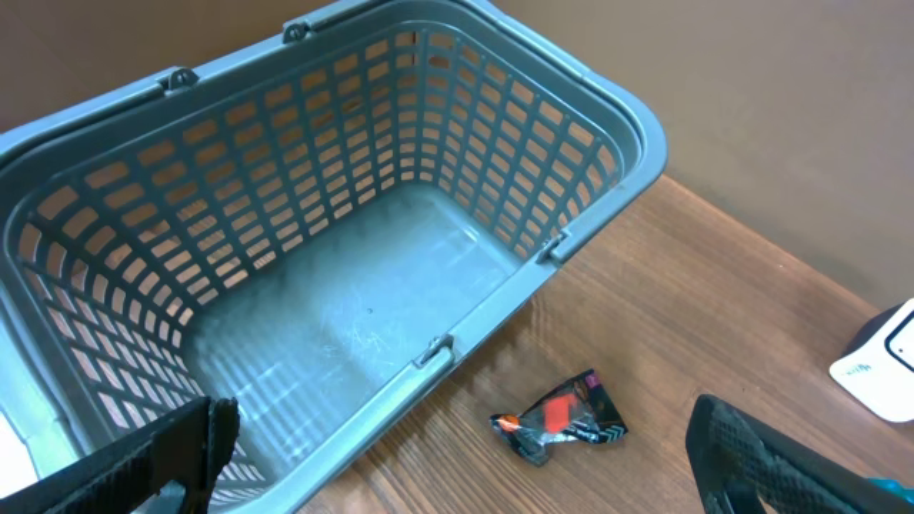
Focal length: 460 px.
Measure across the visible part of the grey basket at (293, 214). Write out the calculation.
Physical span ~ 42.2 cm
Edge pixels: (27, 369), (655, 121)
Span in the image = sqrt((655 - 27)**2 + (369 - 121)**2) = 675 px
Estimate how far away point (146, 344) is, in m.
0.398
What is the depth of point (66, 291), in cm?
32.2
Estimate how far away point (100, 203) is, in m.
0.347
